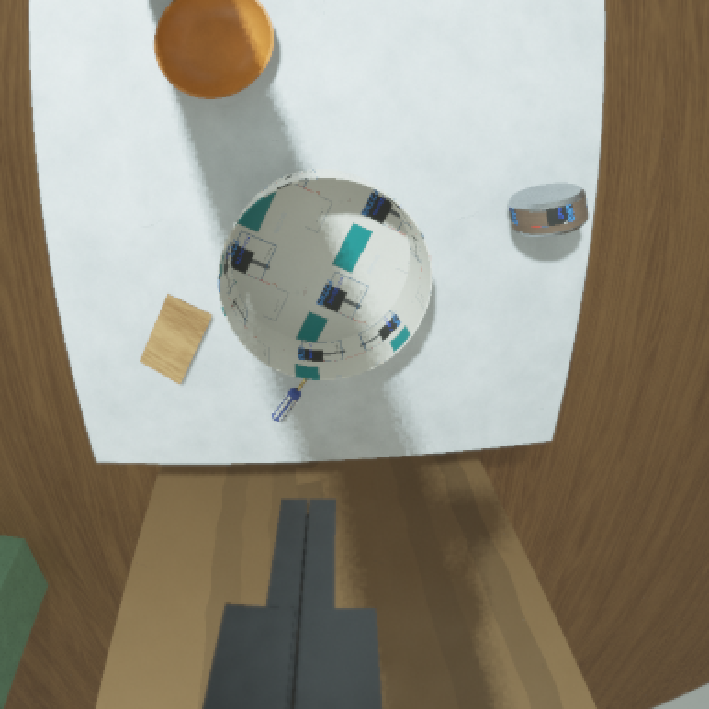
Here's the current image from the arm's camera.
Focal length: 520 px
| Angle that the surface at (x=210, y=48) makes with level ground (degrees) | 0 deg |
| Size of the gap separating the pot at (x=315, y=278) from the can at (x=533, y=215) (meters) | 0.10 metres |
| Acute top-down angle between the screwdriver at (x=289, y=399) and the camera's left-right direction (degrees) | 54 deg |
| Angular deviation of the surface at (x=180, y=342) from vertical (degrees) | 80 deg |
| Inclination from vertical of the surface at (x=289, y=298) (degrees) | 90 deg |
